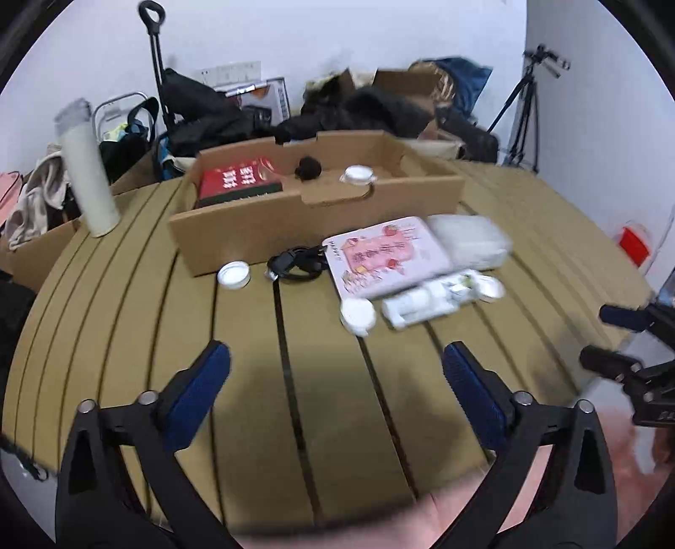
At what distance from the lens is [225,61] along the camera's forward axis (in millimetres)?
635

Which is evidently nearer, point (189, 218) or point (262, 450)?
point (262, 450)

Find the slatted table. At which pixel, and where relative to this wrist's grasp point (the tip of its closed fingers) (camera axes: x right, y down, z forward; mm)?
[253,338], offset (-61, 18, 57)

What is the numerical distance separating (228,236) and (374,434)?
193 mm

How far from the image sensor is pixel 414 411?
149 mm

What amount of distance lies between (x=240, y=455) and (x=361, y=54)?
3.586 ft

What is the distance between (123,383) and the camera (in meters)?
0.143

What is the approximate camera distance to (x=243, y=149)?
0.353 meters

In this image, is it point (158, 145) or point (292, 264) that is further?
point (158, 145)

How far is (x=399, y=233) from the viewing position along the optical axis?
0.240 m

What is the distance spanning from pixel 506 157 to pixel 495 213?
956 mm

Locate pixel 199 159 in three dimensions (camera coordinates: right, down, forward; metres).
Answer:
(-0.200, -0.163, 0.324)

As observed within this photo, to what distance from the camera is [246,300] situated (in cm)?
21.4

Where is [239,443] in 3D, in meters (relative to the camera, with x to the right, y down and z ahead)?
(-0.059, 0.108, 0.128)

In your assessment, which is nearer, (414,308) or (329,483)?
(329,483)

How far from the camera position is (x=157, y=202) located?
0.353 m

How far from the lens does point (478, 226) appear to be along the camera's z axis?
0.804 ft

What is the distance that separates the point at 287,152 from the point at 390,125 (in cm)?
25.5
